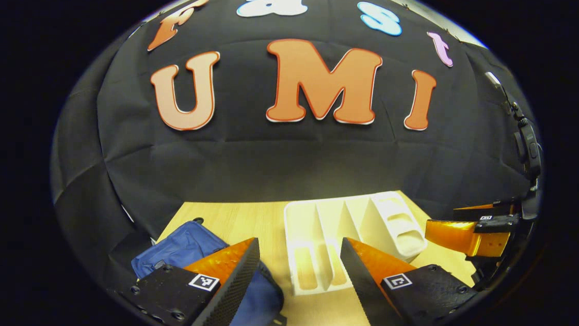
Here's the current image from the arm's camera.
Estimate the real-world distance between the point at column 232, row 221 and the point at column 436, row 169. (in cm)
The distance is about 112.1 centimetres.
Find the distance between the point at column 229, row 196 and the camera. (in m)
About 0.690 metres from the camera.
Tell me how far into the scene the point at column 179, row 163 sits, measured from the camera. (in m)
Roughly 0.580 metres from the viewpoint.
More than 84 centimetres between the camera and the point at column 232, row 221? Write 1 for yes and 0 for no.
0
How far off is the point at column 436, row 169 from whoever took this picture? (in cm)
It's about 68.2 centimetres away.
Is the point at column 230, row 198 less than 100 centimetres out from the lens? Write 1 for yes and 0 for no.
1
